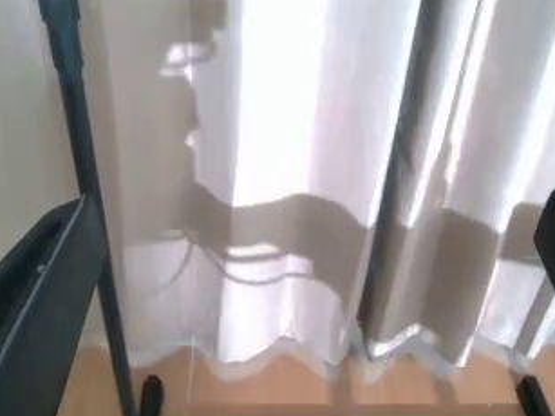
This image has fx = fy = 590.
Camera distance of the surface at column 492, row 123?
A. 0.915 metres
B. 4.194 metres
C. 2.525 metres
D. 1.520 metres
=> A
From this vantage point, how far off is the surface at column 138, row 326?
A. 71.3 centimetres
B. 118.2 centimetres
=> B
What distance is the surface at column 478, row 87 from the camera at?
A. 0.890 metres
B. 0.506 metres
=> A
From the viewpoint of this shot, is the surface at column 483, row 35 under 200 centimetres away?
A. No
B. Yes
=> B
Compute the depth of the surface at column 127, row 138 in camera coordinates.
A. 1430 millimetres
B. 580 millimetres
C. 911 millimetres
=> C
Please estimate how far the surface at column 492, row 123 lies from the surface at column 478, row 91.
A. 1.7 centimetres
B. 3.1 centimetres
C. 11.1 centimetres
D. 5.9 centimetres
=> D
